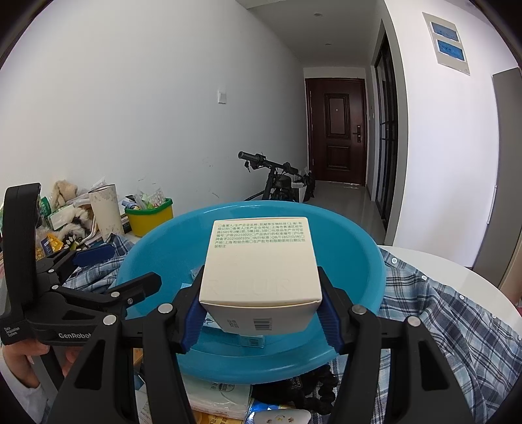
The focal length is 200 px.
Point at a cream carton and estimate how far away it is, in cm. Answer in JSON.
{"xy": [261, 264], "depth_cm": 9.8}
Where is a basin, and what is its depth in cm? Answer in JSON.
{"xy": [359, 261], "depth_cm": 22.6}
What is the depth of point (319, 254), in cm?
32.3
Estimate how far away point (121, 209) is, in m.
0.58
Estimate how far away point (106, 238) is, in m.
0.41
